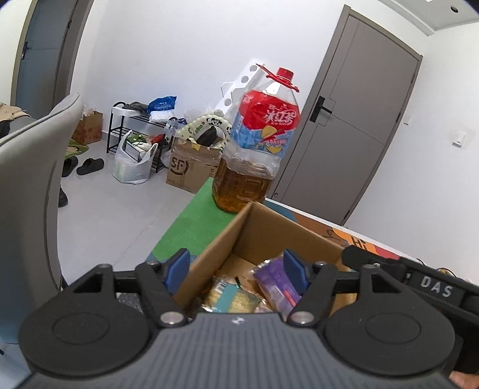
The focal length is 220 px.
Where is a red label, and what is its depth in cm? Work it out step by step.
Location: (262, 109)
Endpoints: (239, 105), (297, 125)
Size in the image = √((297 − 239)² + (125 − 105)²) = 61 px
Actual size ≈ 10.8 cm
Depth = focal length × actual size ÷ size in the image = 220 × 10.8 ÷ 61 = 39.0 cm
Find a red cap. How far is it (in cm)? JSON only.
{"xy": [285, 73], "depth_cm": 35.0}
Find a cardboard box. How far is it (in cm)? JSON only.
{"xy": [87, 133], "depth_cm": 184.2}
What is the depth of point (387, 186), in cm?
153.2
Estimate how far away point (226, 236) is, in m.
0.240
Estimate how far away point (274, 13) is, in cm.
133.2
